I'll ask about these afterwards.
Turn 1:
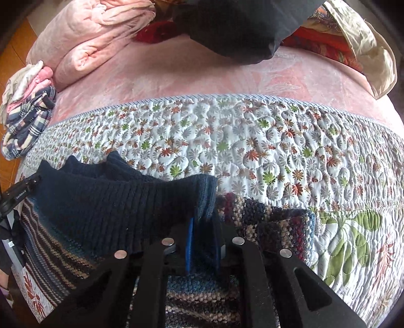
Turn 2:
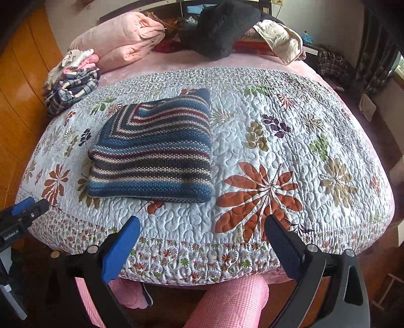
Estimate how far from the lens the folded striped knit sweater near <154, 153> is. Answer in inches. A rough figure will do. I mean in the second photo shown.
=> 11 in.
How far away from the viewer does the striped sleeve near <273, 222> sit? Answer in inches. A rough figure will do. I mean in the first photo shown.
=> 4 in.
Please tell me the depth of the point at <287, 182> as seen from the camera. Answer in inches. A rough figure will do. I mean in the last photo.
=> 11 in.
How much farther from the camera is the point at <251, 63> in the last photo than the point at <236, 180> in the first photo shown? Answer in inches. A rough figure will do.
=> 18 in.
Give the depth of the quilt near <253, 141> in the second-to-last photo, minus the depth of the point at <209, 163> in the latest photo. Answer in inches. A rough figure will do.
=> -4 in.
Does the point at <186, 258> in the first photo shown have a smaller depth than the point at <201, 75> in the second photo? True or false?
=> True.
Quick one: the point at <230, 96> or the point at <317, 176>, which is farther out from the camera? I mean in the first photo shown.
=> The point at <230, 96>.
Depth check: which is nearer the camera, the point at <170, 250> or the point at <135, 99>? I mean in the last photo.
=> The point at <170, 250>.
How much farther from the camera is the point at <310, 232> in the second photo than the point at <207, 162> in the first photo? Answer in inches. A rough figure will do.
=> 2 in.
